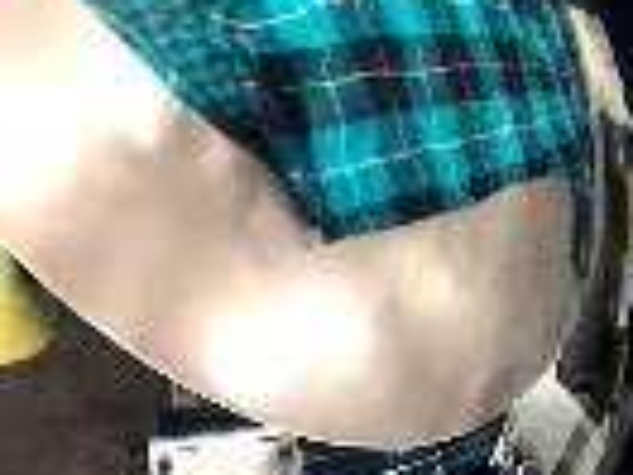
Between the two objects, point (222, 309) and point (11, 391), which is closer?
point (222, 309)

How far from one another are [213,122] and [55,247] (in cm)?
10.9

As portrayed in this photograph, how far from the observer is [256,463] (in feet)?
0.98

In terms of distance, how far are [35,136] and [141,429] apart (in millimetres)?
1150

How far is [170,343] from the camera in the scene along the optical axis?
0.20 metres

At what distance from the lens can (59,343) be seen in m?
0.85

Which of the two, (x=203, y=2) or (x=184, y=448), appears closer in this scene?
(x=203, y=2)

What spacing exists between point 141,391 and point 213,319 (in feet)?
3.21

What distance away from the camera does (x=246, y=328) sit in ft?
0.72

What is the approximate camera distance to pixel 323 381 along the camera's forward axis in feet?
0.82

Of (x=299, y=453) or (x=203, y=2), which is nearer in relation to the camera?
(x=203, y=2)

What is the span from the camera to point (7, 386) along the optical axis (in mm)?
784

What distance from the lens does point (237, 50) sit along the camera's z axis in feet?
0.59

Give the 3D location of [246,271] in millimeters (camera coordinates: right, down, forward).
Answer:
(-37, 18, 212)

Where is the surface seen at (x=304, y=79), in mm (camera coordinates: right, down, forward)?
(1, -75, 193)

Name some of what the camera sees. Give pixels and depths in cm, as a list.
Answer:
- round desk (107,179): 17.0 cm

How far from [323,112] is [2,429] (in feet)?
4.32

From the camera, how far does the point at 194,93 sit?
0.590 ft
